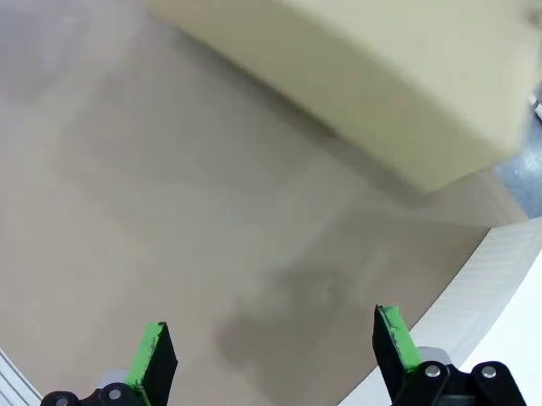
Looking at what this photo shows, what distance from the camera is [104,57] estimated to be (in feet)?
1.419

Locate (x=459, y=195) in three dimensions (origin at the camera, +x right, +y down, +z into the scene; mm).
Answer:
(206, -8, 384)

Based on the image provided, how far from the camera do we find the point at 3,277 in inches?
16.26

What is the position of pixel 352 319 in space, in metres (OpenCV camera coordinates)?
(0.085, 0.121, 0.379)

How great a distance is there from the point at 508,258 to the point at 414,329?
0.413ft

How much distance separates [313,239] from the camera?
0.391 metres

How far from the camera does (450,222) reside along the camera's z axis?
1.255ft

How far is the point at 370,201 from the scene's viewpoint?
39.0 centimetres

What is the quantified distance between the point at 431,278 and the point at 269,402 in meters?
0.218

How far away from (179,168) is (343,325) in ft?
0.795

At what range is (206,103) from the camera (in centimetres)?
41.4

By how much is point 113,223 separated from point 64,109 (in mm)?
167

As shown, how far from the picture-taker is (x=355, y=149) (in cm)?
39.7

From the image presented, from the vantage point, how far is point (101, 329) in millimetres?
398
